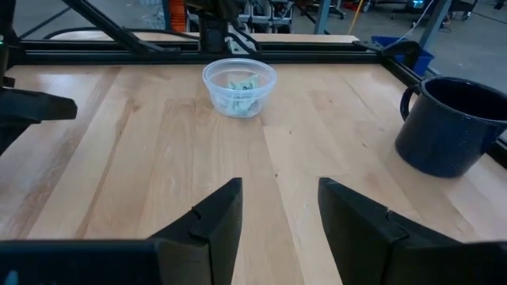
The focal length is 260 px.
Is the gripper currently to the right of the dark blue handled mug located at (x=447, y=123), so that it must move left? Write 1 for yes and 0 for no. 0
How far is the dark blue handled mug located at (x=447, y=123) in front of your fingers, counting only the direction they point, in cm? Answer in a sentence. The dark blue handled mug located at (x=447, y=123) lies ahead of the gripper tips, along the gripper axis, by 16.4 centimetres.
